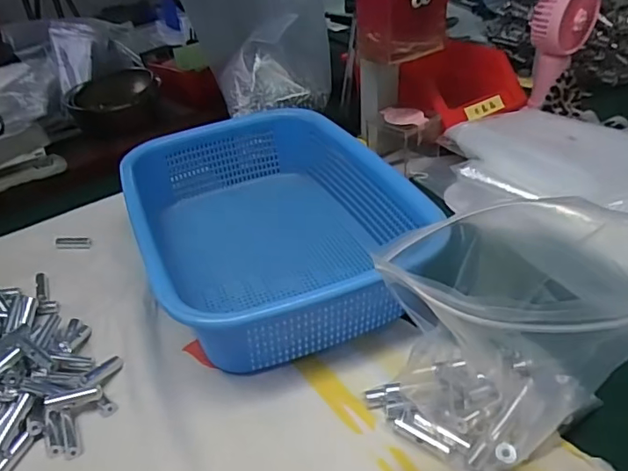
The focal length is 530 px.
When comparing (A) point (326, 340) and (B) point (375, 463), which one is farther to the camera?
(A) point (326, 340)

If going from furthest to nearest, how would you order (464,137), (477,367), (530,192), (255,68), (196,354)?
(255,68), (464,137), (530,192), (196,354), (477,367)

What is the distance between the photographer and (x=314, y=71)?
589mm

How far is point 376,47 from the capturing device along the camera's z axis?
0.499 m

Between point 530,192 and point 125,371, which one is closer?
point 125,371

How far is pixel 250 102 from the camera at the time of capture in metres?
0.620

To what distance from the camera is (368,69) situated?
56.6 cm

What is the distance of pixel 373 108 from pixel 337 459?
0.384 metres

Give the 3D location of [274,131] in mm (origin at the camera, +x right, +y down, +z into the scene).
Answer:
(-42, -108, 555)

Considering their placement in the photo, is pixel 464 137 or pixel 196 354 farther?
pixel 464 137

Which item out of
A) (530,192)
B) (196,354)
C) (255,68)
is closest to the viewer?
(196,354)

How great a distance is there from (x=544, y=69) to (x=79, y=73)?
594 mm

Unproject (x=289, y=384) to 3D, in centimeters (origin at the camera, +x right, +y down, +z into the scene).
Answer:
(-1.7, 10.0, 35.8)

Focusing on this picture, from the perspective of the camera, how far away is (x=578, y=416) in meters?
0.322

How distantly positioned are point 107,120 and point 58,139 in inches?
2.84

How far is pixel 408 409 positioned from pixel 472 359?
0.178 feet

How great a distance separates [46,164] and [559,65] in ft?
1.940

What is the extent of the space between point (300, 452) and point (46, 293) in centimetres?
27.4

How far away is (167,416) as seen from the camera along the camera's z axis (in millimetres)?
334

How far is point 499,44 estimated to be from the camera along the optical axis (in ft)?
2.695

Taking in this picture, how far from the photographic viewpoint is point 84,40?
0.705 m

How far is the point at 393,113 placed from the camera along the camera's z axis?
22.36 inches

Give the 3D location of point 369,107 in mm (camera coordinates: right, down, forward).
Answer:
(60, -139, 586)
